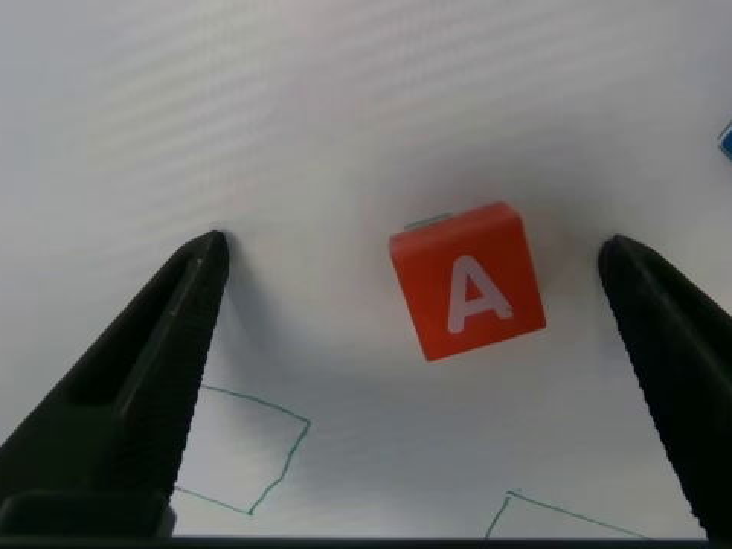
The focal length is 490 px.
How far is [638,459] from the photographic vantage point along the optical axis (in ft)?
0.470

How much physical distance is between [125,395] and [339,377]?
6.9 cm

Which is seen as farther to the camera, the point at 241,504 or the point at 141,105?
the point at 241,504

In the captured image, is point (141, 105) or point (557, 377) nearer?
point (141, 105)

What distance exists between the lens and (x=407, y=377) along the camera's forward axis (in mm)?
135

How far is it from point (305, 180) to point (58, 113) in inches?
2.33

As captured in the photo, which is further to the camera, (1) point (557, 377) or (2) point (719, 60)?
(1) point (557, 377)

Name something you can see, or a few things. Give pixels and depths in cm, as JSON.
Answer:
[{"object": "cube", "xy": [468, 284], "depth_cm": 10.9}]

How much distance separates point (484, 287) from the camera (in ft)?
0.358

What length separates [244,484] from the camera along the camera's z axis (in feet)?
0.490

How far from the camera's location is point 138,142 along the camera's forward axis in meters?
0.116

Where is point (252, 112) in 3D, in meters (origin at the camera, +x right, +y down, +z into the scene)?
(-0.026, -0.037, 0.113)

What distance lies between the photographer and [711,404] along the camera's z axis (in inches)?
3.08

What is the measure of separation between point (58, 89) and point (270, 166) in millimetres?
51

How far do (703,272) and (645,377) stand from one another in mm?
43

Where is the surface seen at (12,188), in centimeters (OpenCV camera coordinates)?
(-8.6, -2.1, 12.0)

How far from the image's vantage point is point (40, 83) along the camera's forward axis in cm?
11.2

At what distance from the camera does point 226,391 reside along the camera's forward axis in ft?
0.454
